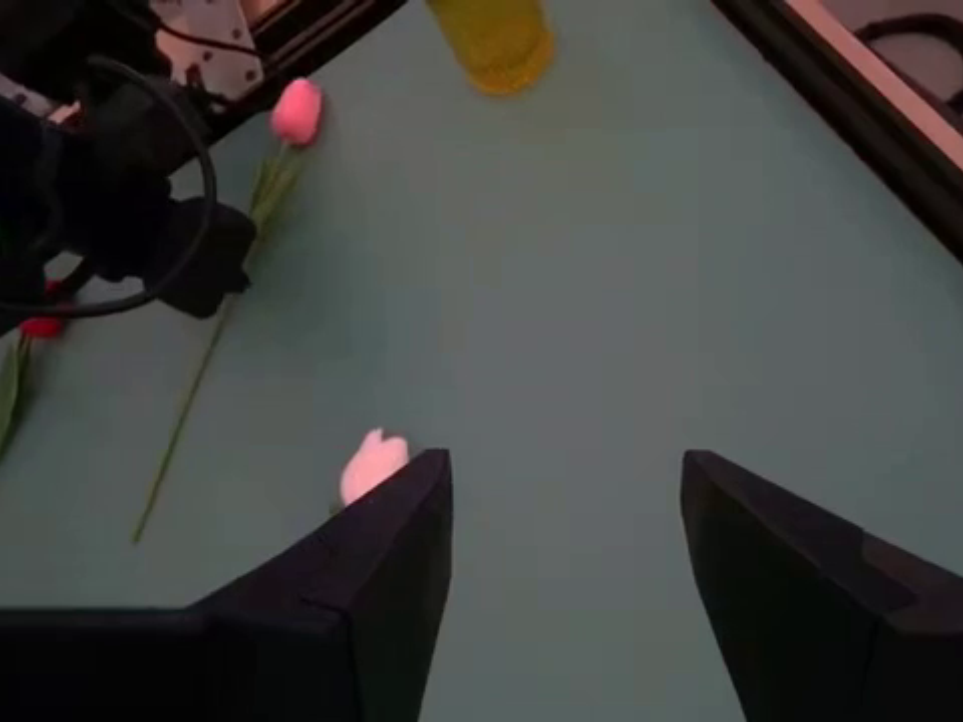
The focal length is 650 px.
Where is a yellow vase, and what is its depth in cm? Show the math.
Pixel: (498, 37)
Opposite edges: (452, 47), (552, 47)
Apparent size = 552 - 452 = 100 px
Real size ~ 6.3 cm
Depth = focal length * real size / apparent size = 650 * 6.3 / 100 = 41.0 cm
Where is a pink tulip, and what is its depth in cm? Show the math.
Pixel: (293, 121)
Opposite edges: (285, 141), (313, 85)
Apparent size = sqrt((313 - 285)**2 + (141 - 85)**2) = 63 px
Real size ~ 4.4 cm
Depth = focal length * real size / apparent size = 650 * 4.4 / 63 = 45.4 cm
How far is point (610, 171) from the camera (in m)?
0.379
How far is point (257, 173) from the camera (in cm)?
47.9
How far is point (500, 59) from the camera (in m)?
0.397
